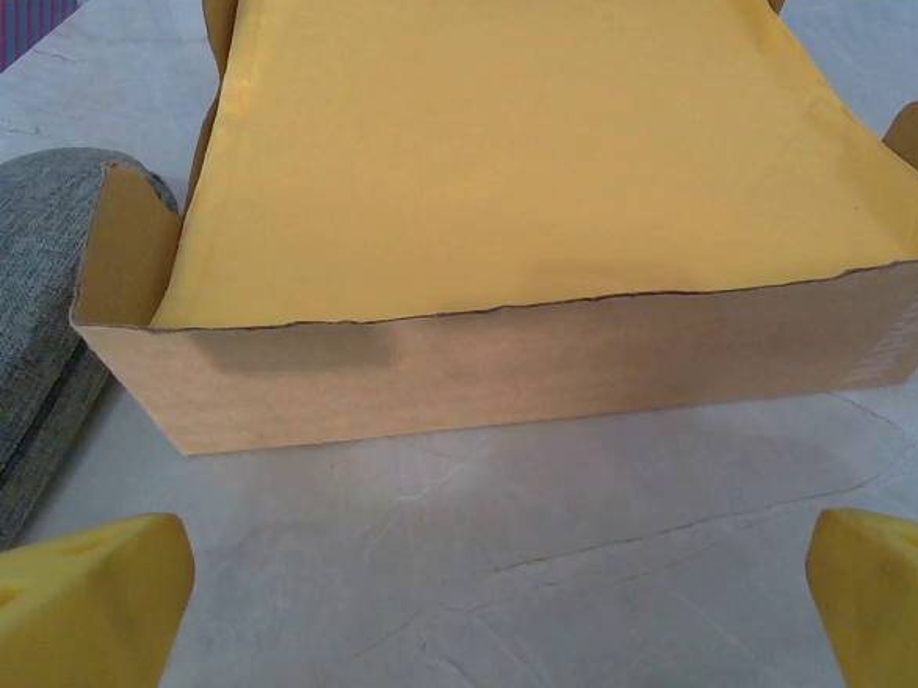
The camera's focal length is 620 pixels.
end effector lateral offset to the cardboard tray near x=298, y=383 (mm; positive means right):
-43
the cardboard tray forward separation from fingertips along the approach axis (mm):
45
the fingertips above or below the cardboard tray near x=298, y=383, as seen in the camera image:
below
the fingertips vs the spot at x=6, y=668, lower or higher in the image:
higher
